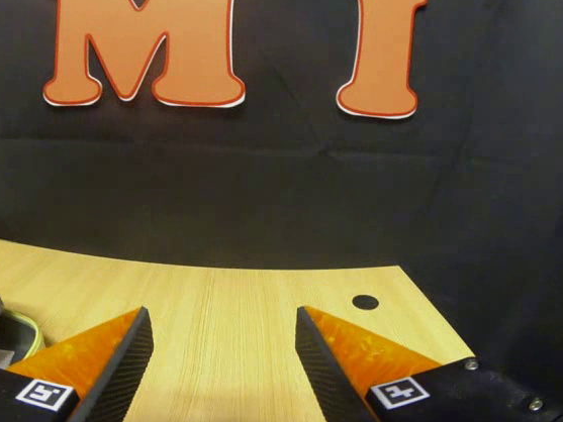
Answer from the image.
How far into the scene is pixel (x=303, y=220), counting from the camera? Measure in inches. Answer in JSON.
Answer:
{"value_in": 22.8}
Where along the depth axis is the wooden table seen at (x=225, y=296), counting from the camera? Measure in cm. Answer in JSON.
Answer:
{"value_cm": 55.1}
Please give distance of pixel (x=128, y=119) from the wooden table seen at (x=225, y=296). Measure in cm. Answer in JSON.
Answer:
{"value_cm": 37.6}
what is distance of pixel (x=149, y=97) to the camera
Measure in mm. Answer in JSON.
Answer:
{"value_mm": 424}
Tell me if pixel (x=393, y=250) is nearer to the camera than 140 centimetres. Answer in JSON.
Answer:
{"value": true}
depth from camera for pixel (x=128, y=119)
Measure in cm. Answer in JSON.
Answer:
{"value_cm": 43.8}
